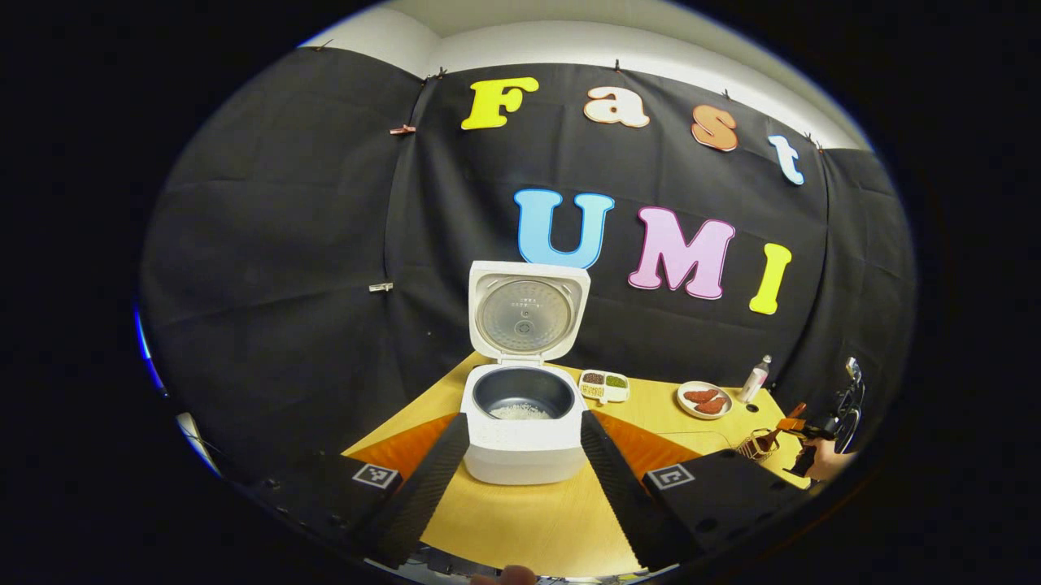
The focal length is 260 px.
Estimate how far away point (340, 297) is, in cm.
74.5
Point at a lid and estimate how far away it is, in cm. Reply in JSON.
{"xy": [525, 295], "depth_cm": 50.5}
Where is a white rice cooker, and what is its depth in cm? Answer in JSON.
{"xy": [522, 407], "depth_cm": 56.0}
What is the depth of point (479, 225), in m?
0.868
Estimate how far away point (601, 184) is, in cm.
73.4
